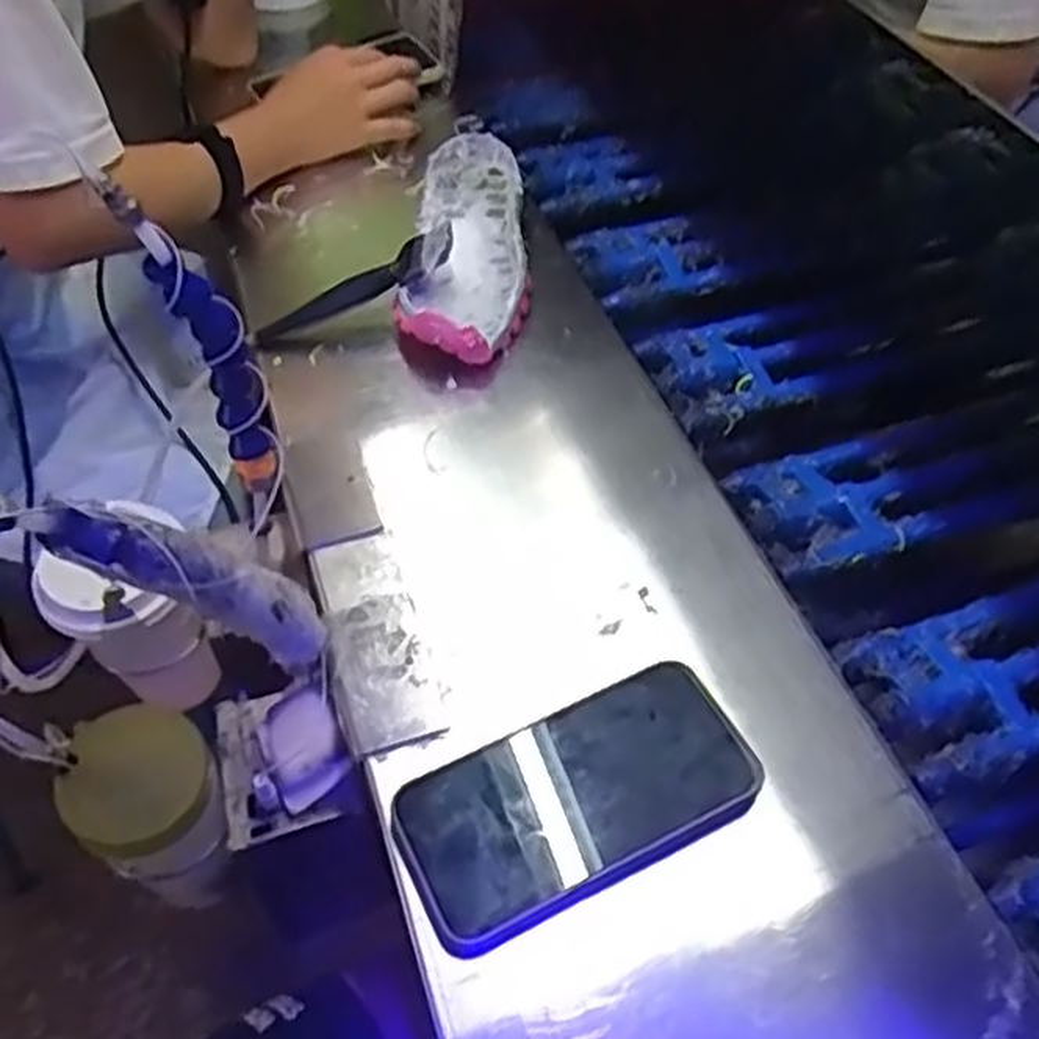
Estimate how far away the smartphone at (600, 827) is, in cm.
44.3
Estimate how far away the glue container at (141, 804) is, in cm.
52.7
